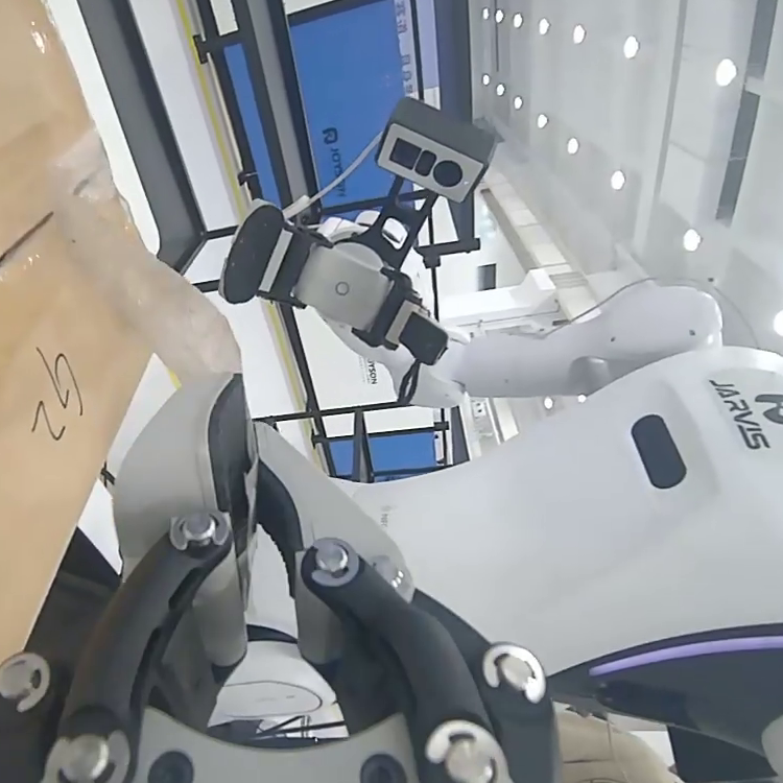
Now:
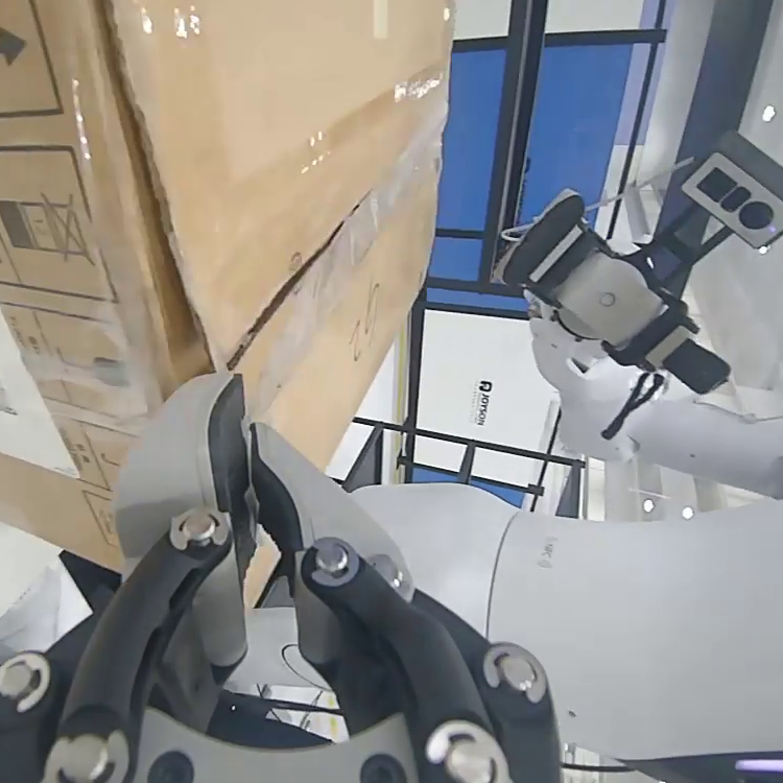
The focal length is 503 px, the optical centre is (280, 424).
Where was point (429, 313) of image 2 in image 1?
hidden
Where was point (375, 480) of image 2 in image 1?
hidden
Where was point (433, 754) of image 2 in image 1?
on the gripper
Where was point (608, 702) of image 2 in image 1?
hidden
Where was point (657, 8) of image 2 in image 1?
out of view
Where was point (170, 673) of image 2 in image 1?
on the gripper
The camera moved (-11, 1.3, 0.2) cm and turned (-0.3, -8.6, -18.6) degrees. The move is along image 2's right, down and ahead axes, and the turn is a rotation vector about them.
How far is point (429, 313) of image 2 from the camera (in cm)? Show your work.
Same point in image 1: hidden, so can't triangulate
Depth ≈ 341.8 cm
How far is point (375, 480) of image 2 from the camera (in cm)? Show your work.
Same point in image 1: hidden, so can't triangulate
Depth ≈ 191.5 cm
